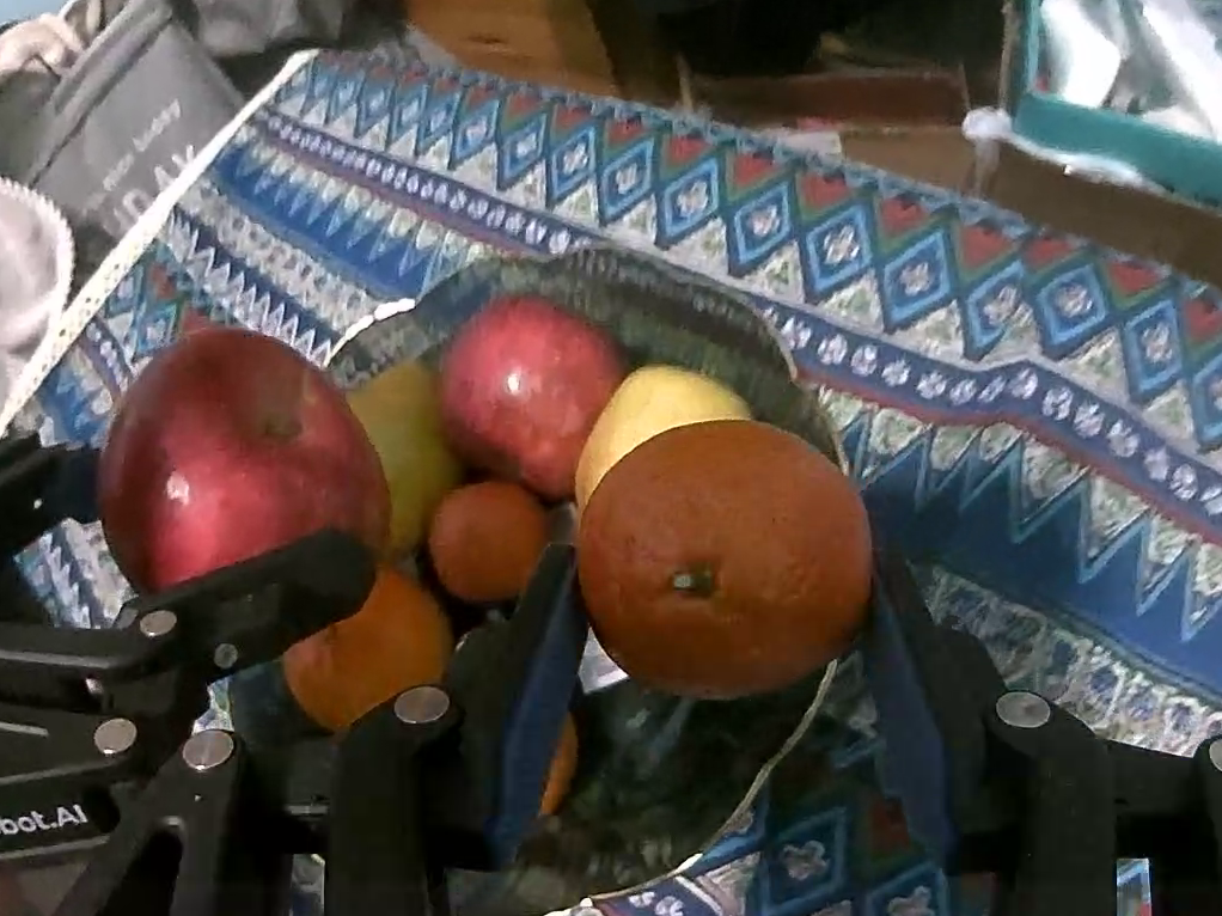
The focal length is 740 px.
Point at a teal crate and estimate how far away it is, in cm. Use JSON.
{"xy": [1059, 130], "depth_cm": 35.5}
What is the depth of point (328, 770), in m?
0.067
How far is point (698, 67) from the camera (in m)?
0.789
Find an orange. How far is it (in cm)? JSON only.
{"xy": [389, 648], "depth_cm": 21.5}
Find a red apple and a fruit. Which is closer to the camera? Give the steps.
Red apple: at (527, 373), depth ≈ 23.7 cm
Fruit: at (727, 541), depth ≈ 9.4 cm
Depths: 9.4 < 23.7
Closer to the camera: fruit
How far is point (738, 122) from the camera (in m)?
0.714
